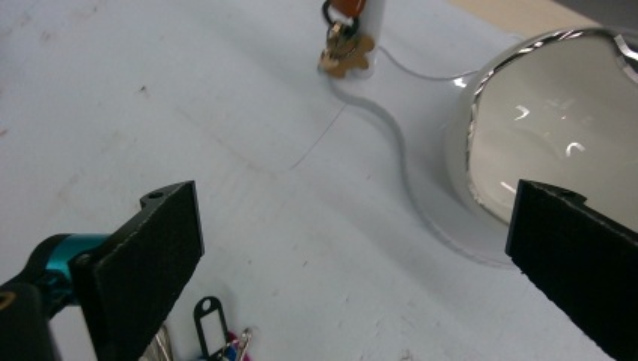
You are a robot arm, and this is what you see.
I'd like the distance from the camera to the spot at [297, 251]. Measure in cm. 26.2 cm
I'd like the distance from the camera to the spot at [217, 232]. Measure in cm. 26.9 cm
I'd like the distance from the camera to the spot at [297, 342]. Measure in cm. 24.5 cm
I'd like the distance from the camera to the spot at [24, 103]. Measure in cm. 31.0 cm
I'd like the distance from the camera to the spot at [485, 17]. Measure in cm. 31.4 cm
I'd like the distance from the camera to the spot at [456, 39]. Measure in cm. 30.0 cm
